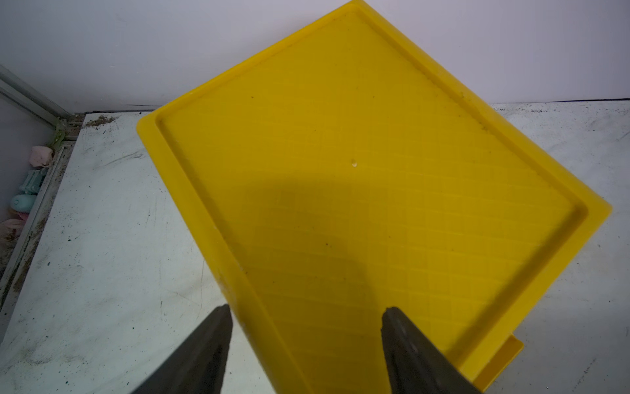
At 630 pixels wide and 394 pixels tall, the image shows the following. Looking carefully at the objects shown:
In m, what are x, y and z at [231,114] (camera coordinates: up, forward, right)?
(0.046, 0.137, -0.048)

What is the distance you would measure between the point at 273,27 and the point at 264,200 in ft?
0.898

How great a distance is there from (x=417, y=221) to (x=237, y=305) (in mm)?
97

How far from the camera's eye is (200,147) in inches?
5.12

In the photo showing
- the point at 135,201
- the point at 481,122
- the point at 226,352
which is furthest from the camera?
the point at 135,201

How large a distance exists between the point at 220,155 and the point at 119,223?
0.332m

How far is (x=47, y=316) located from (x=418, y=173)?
1.589 feet

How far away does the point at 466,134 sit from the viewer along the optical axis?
0.132 m

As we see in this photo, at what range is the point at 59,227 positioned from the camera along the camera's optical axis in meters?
0.343

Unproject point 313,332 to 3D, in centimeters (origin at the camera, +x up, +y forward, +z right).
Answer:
(-5.8, 9.9, 0.2)

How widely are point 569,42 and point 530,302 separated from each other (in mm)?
423

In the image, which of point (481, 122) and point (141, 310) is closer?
point (481, 122)

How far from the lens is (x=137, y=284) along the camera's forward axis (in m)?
0.314

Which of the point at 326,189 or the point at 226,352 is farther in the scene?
the point at 326,189

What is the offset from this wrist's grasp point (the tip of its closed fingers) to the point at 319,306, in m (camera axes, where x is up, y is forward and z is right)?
(0.001, 0.008, 0.004)

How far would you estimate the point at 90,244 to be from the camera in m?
0.334

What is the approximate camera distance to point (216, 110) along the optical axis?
138 mm

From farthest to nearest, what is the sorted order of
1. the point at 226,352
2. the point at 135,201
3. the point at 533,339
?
the point at 135,201
the point at 533,339
the point at 226,352

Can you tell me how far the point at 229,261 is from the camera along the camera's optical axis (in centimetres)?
10.7

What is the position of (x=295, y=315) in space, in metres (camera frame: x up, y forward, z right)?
(-0.052, 0.102, -0.007)

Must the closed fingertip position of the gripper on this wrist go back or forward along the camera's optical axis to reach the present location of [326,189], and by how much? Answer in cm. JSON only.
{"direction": "forward", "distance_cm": 2.7}

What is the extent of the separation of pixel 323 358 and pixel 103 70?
48.8 cm

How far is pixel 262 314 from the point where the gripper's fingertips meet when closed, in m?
0.022

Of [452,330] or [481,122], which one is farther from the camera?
[481,122]

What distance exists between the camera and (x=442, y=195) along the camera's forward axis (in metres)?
0.121

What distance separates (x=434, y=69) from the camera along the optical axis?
14.5 centimetres

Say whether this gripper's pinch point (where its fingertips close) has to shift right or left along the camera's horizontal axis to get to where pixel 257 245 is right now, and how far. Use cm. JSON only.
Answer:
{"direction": "left", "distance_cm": 2.6}
